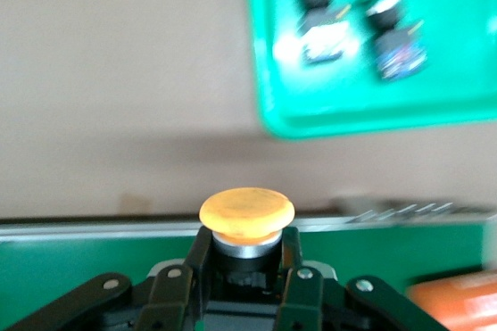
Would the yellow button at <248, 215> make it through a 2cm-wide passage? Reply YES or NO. NO
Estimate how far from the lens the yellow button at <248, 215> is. 13.9cm
